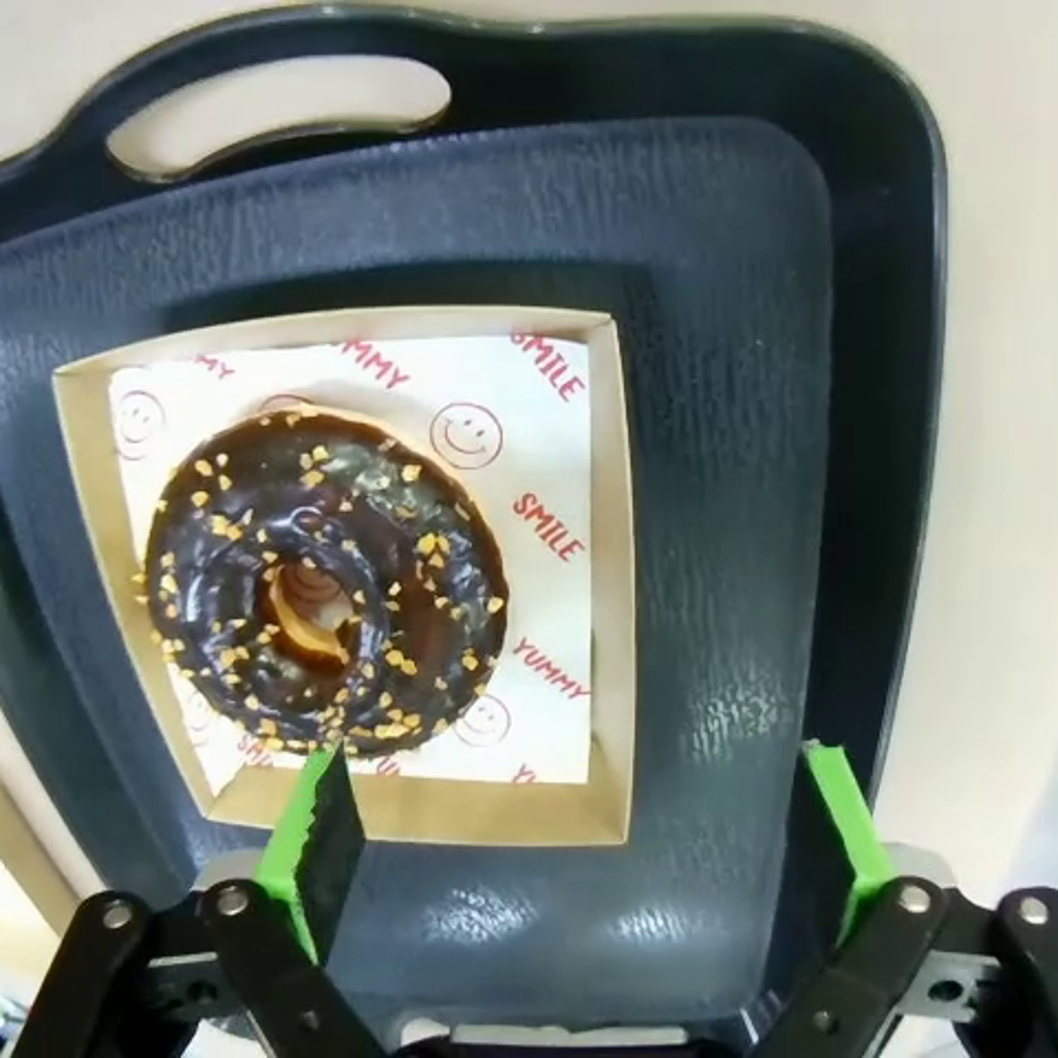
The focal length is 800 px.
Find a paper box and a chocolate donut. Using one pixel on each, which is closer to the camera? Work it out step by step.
Paper box: at (519, 810), depth ≈ 22.2 cm
Chocolate donut: at (303, 486), depth ≈ 16.6 cm
Comparison: 16.6 < 22.2
Closer: chocolate donut
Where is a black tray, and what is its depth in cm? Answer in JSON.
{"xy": [807, 82], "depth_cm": 14.0}
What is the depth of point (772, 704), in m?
0.229
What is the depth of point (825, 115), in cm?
14.6
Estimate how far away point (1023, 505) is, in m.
0.198
